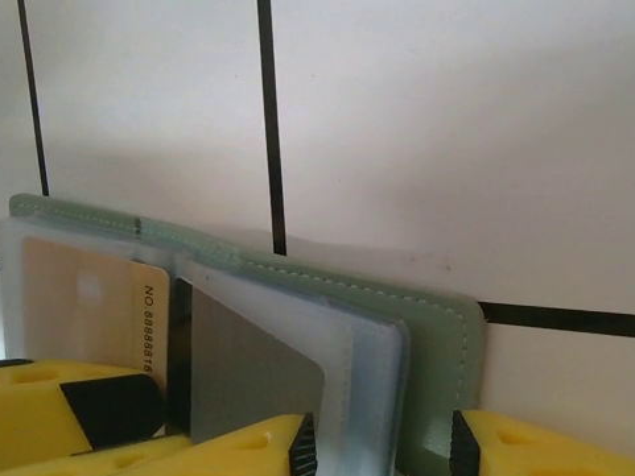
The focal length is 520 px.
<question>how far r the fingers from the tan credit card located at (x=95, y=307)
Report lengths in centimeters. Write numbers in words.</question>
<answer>ten centimetres</answer>
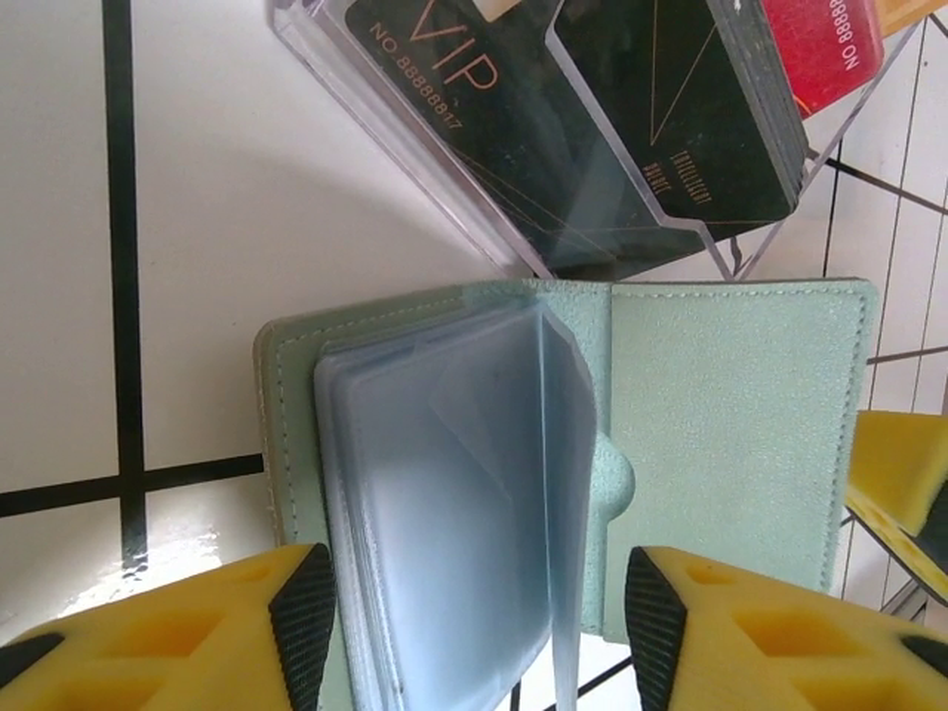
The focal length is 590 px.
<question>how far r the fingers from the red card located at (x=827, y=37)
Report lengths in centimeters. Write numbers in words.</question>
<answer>fourteen centimetres</answer>
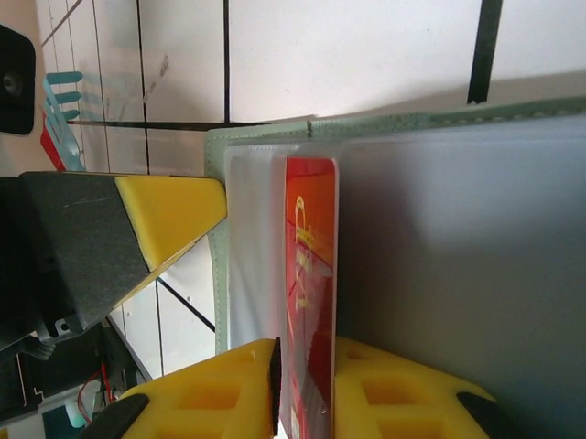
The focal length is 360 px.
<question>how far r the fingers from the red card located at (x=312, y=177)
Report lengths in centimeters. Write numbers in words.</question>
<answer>five centimetres</answer>
